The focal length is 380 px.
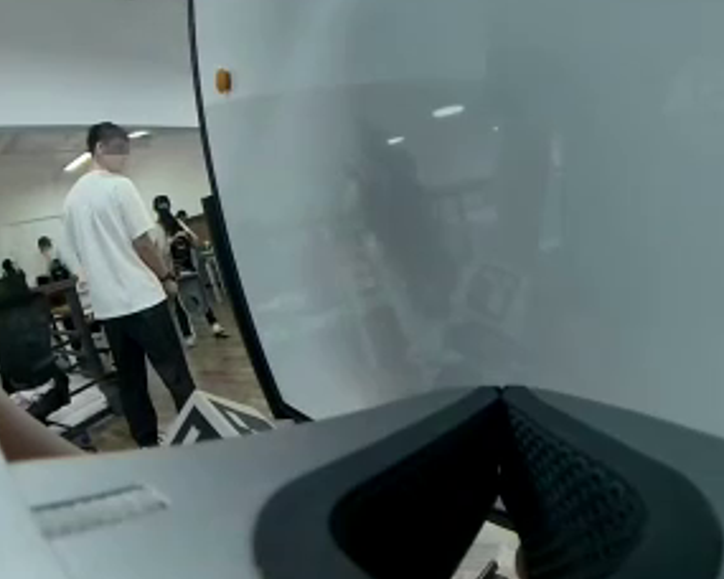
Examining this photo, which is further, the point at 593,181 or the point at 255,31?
the point at 255,31

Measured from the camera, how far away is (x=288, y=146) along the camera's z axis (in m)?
0.363

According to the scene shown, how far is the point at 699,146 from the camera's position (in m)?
0.103

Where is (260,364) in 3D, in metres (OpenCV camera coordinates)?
(-0.162, 0.119, 0.649)

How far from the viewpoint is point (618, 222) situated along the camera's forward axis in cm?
14.5

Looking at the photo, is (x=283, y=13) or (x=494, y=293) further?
(x=283, y=13)

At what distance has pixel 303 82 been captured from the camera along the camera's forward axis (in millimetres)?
310

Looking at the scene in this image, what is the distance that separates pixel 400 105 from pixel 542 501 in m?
0.224

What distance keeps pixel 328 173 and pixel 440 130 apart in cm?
13.3

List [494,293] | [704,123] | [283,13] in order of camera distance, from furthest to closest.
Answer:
[283,13]
[494,293]
[704,123]

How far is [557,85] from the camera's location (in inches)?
5.61

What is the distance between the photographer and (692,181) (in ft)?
0.365

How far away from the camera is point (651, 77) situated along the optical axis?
107 mm

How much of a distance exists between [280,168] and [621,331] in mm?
341

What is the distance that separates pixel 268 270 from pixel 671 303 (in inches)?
17.57

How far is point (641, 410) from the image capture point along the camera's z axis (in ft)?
0.559

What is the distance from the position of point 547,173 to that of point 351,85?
16.7 centimetres

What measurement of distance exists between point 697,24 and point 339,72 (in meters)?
0.243

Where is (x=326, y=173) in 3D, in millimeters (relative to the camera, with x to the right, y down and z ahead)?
(-33, -95, 324)

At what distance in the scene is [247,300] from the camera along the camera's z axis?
611 mm

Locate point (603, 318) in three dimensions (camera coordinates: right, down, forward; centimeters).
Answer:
(11.8, 2.0, 17.0)

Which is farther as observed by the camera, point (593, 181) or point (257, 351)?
point (257, 351)

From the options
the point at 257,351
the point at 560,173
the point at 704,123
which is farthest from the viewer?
the point at 257,351
